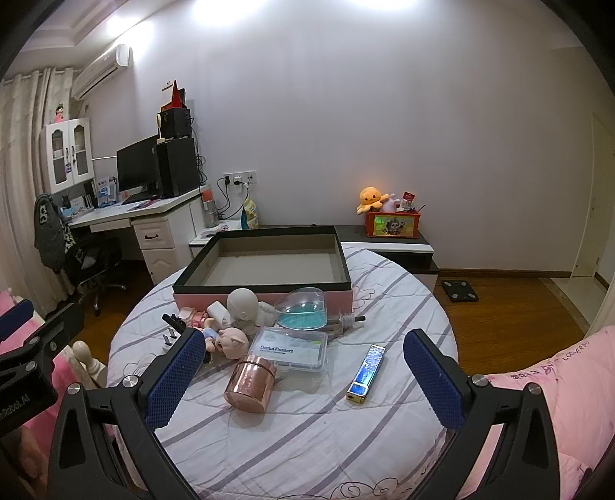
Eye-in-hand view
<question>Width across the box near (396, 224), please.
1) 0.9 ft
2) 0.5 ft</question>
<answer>2</answer>
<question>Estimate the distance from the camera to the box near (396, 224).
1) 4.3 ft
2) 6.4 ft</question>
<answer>1</answer>
